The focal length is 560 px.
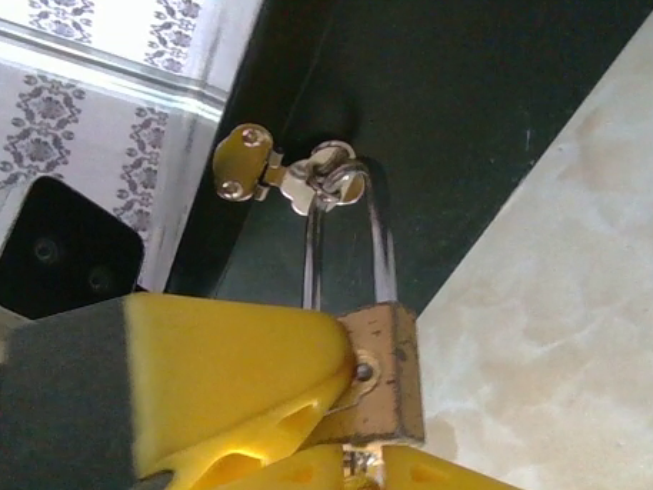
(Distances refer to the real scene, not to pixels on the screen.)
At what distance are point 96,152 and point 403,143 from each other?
2.234 feet

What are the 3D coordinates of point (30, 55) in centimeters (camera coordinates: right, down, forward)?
(-36.5, -23.5, 71.8)

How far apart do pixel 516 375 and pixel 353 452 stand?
67 mm

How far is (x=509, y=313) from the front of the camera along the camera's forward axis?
0.504ft

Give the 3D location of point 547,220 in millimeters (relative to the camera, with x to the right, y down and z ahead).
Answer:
(59, -6, 147)

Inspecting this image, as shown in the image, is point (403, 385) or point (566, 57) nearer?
point (403, 385)

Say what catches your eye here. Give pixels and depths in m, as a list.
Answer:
- latch (315, 180): 0.138 m

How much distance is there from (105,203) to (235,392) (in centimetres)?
70.0

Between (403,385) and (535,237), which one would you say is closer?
(403,385)

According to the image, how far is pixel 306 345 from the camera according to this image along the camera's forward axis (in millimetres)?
97

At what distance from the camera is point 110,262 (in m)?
0.18

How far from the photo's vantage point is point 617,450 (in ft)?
0.37

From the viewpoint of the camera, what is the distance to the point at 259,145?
137mm

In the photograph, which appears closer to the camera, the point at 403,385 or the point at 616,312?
the point at 403,385

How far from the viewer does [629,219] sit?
0.403 feet

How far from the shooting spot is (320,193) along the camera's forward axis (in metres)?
0.14

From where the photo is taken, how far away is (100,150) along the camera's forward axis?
0.74 metres

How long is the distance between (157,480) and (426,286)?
0.398 feet
